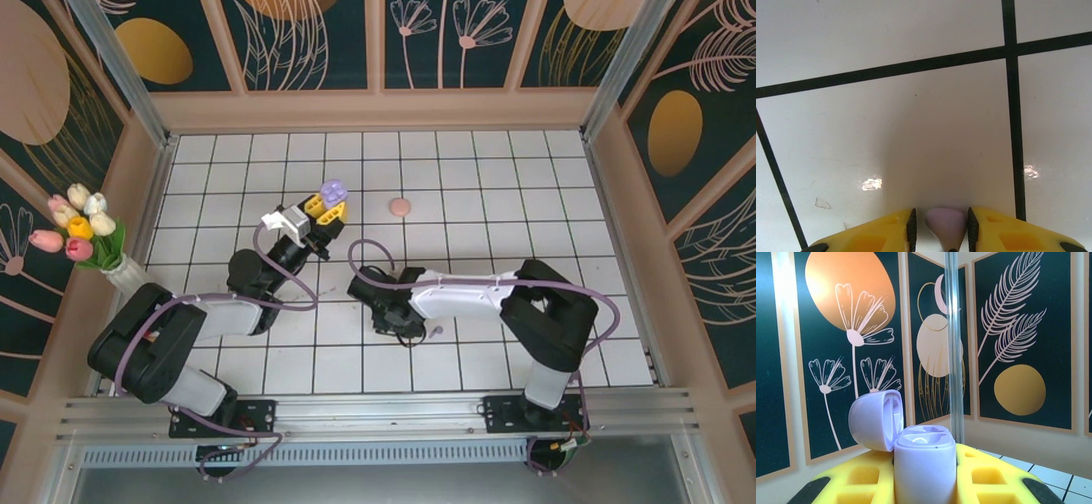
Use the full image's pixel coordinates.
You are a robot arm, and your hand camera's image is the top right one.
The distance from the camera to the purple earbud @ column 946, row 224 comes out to 89 mm.
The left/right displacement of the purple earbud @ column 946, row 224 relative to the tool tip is 2 mm to the right.
